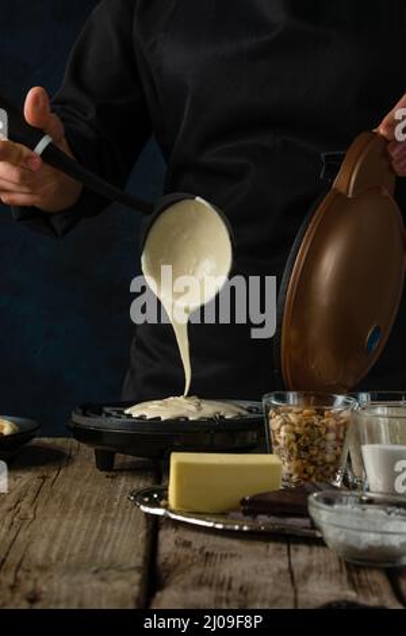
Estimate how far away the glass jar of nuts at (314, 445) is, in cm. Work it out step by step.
Opposite edges: (292, 391), (292, 487)
Real size ≈ 8.3 cm
Apparent size = 487 − 391 = 96 px
Focal length ≈ 1470 px
Distance = focal length × real size / apparent size = 1470 × 8.3 / 96 = 127.1 cm
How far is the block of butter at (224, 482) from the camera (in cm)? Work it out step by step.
Opposite edges: (168, 482), (281, 484)
Real size ≈ 9.2 cm
Apparent size = √((281 − 168)² + (484 − 482)²) = 113 px
Distance = focal length × real size / apparent size = 1470 × 9.2 / 113 = 119.7 cm
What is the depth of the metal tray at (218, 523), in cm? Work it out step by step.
Opposite edges: (128, 497), (321, 538)
Real size ≈ 15.5 cm
Apparent size = √((321 − 128)² + (538 − 497)²) = 197 px
Distance = focal length × real size / apparent size = 1470 × 15.5 / 197 = 115.7 cm
